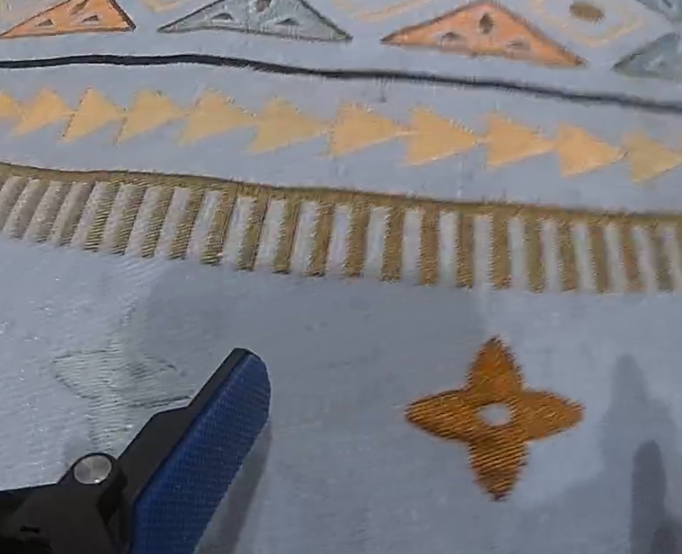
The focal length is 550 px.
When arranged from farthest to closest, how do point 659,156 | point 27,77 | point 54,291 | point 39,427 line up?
point 27,77 → point 659,156 → point 54,291 → point 39,427

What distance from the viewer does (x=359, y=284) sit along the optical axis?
0.157 meters

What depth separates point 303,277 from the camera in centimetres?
15.9

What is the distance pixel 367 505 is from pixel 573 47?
199 millimetres

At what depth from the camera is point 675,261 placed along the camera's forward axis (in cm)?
15.4

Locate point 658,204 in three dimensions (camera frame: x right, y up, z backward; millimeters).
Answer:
(108, 23, -167)

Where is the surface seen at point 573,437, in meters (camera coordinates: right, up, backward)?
(0.058, -0.043, -0.131)

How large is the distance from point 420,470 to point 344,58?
15.3 cm

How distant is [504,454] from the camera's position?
0.131 meters

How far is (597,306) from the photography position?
0.489 feet

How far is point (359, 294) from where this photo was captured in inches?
6.11

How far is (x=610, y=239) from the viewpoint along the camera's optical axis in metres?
0.161

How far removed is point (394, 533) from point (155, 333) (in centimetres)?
8.1

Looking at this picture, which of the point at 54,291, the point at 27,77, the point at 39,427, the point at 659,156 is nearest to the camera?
the point at 39,427

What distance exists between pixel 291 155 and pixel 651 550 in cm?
15.9

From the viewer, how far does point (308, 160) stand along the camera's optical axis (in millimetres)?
180

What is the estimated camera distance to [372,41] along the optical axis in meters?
0.211

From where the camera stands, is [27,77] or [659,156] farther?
[27,77]

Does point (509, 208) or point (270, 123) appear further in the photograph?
point (270, 123)

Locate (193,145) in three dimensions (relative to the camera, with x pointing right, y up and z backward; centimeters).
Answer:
(-5.2, 4.3, -18.5)

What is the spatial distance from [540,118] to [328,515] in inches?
6.02

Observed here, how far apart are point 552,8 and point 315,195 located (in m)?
0.152
